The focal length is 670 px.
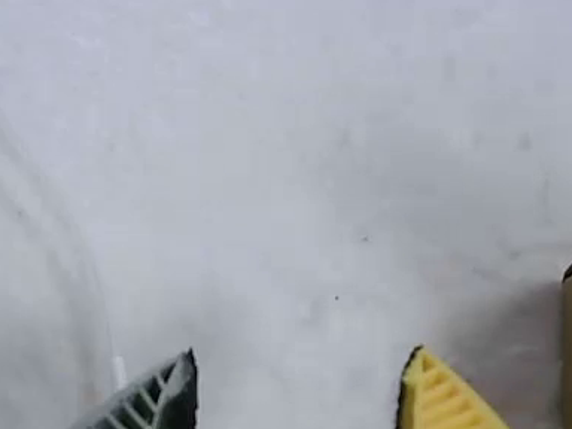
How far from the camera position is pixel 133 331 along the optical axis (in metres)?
0.192

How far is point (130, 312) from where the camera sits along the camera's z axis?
19.4cm

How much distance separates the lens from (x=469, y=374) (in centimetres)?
19.1

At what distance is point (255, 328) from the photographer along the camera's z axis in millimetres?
194

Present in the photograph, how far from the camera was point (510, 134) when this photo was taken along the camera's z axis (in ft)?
0.750

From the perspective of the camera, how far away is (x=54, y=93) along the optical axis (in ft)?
0.764

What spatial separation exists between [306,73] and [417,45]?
0.041m

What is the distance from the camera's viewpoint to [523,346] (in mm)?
196

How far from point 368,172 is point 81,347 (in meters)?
0.105

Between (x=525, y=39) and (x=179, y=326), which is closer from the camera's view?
(x=179, y=326)

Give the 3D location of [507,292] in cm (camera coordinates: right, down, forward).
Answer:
(6.6, 2.3, 20.3)

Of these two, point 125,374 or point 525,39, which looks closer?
point 125,374

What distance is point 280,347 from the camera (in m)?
0.192

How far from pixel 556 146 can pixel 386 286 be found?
3.01 inches

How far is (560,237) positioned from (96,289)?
0.468 feet

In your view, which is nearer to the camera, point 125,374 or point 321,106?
point 125,374

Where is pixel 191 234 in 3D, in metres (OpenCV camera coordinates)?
(-0.029, 0.006, 0.207)

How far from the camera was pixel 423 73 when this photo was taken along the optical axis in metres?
0.239

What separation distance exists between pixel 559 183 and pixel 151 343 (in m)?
0.138

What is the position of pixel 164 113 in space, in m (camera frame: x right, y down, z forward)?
(-0.041, -0.034, 0.229)
